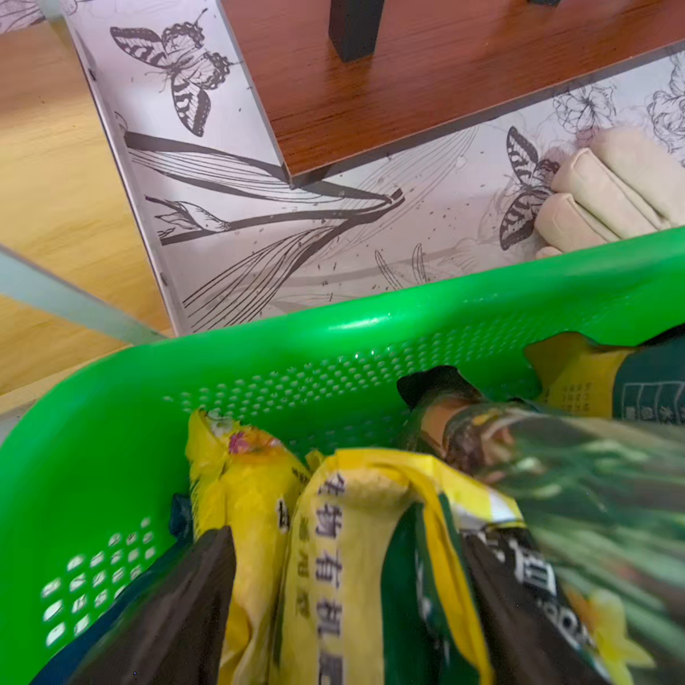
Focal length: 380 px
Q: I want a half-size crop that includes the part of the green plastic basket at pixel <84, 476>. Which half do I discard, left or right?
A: right
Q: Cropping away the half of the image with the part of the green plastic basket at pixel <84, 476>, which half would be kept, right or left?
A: right
